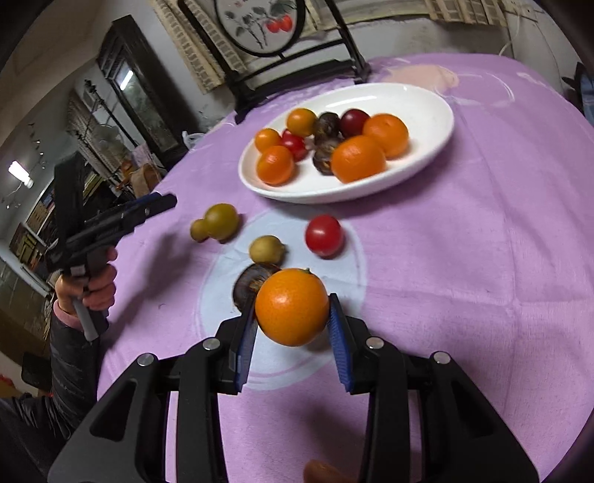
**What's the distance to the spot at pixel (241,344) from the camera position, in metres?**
approximately 0.079 metres

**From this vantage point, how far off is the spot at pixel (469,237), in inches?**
approximately 4.7 inches

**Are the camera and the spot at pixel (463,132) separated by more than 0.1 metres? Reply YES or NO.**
YES

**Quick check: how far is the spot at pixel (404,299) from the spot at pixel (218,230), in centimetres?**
approximately 18.0 centimetres

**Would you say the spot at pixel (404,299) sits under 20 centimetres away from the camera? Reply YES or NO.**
YES

